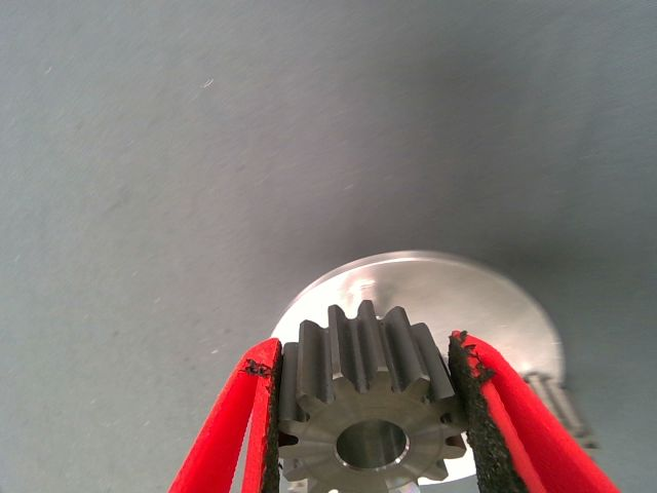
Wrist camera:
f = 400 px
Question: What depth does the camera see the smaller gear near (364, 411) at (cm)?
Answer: 7.9 cm

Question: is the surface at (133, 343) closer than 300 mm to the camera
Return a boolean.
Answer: true

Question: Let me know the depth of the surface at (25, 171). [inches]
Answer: 5.8 in

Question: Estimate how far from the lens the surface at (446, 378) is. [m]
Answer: 0.083 m

